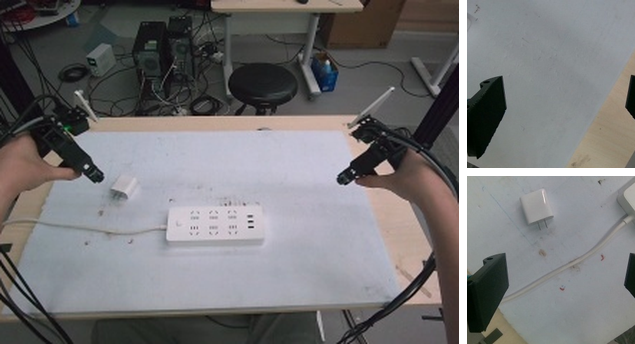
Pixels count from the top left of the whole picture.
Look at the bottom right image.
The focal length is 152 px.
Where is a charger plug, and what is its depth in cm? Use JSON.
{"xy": [536, 205], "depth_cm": 26.4}
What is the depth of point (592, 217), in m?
0.282
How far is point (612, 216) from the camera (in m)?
0.279
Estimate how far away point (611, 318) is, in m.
0.299
